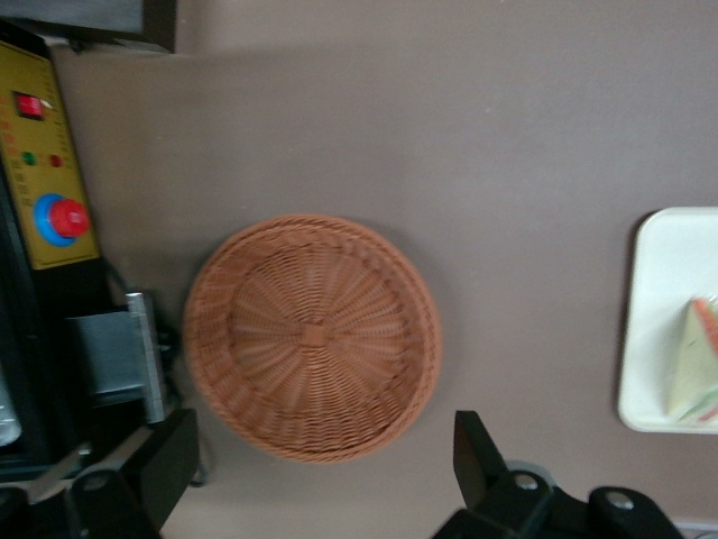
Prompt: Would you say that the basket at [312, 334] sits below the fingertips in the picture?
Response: No.

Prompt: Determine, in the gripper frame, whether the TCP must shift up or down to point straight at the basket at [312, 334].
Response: Go down.

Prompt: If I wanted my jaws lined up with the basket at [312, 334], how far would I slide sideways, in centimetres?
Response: That's 4.5 centimetres to the left.

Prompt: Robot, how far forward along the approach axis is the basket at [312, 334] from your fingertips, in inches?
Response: 13.9 inches from the fingertips.

